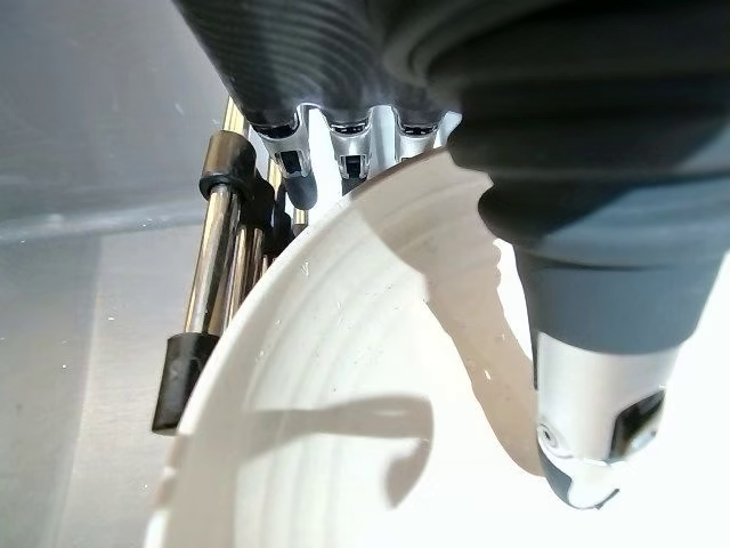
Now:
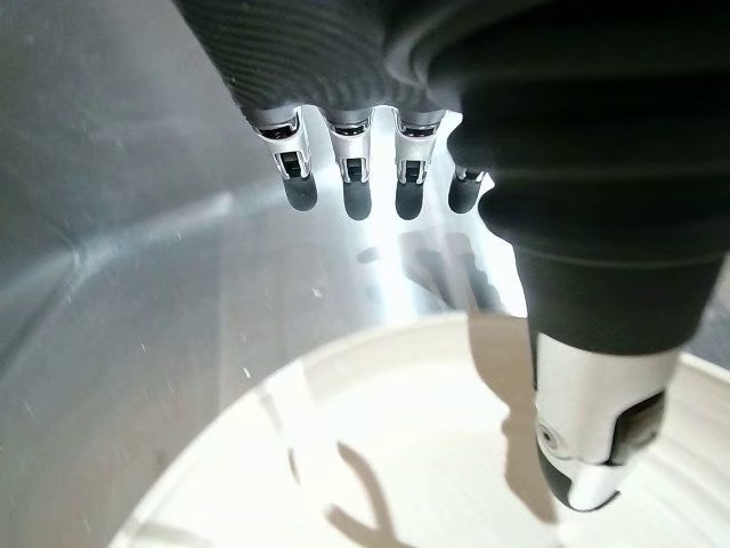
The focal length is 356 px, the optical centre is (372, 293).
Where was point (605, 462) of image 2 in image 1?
on the gripper
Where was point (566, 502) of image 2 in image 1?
on the gripper
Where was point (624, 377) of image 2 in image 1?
on the gripper
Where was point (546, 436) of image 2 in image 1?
on the gripper
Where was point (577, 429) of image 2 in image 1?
on the gripper
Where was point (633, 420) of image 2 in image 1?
on the gripper
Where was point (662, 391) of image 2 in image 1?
on the gripper
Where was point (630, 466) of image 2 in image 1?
on the gripper
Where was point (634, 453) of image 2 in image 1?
on the gripper
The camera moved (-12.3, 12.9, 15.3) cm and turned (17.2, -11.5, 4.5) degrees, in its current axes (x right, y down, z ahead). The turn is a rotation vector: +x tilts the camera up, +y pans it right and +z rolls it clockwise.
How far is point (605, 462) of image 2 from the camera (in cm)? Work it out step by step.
In image 1: it moves with the camera, so can't triangulate
Depth: about 7.3 cm
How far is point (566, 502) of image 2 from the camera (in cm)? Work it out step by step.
In image 1: it moves with the camera, so can't triangulate
Depth: about 9.9 cm
